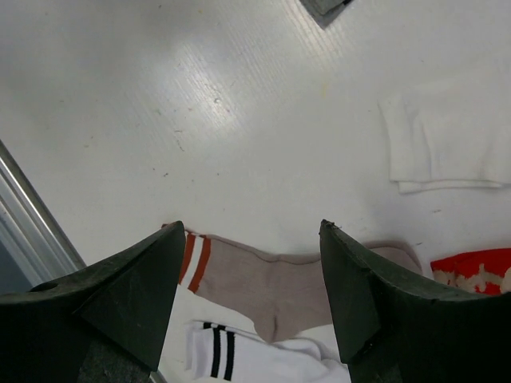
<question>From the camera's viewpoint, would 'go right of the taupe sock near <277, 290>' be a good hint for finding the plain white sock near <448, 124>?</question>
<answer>yes</answer>
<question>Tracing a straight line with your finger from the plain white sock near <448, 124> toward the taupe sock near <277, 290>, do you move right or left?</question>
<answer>left</answer>
